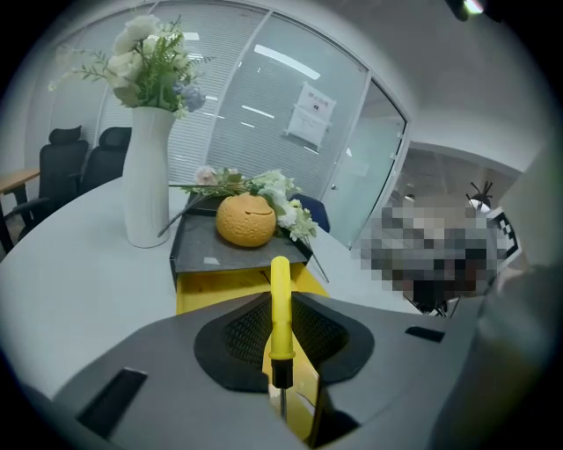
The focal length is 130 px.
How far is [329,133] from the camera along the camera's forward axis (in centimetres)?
100.2

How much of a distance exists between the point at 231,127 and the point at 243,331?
44.18 inches

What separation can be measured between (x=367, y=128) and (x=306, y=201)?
4.574 ft

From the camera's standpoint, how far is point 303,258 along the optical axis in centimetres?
22.4

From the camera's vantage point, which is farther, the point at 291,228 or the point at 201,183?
the point at 201,183

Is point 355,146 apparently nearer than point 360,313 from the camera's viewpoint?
No

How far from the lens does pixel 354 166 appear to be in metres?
1.519

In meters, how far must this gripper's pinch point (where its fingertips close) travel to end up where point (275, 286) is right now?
0.012

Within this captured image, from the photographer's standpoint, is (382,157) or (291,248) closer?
(291,248)

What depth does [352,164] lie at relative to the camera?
1504 mm

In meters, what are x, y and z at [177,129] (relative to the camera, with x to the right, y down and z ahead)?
(-0.732, -0.690, 0.670)

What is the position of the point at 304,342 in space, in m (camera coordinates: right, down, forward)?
(0.017, 0.082, 0.075)

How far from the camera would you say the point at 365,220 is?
168.8 cm

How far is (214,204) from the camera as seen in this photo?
26.3 cm

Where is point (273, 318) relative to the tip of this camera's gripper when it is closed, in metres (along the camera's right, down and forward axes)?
(-0.014, 0.023, -0.013)

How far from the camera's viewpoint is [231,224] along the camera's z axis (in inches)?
6.82

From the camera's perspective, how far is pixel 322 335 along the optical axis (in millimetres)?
61

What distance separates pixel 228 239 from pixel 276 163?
0.999 metres

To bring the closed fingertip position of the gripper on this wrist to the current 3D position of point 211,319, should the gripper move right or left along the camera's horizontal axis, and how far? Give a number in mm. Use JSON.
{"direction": "left", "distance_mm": 43}

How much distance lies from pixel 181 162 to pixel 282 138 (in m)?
0.791

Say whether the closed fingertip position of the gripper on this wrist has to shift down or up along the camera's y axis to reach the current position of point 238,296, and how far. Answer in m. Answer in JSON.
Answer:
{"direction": "down", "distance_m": 0.051}

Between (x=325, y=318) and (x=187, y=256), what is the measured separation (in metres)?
0.163

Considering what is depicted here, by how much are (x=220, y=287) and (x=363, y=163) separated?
6.672ft

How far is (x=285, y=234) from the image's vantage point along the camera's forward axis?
27.4cm

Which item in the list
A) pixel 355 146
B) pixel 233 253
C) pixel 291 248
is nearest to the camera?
pixel 233 253

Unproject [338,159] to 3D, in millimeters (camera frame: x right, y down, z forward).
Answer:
(557, -652, 1146)

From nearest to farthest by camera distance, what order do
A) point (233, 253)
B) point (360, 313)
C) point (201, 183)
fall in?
point (360, 313) < point (233, 253) < point (201, 183)
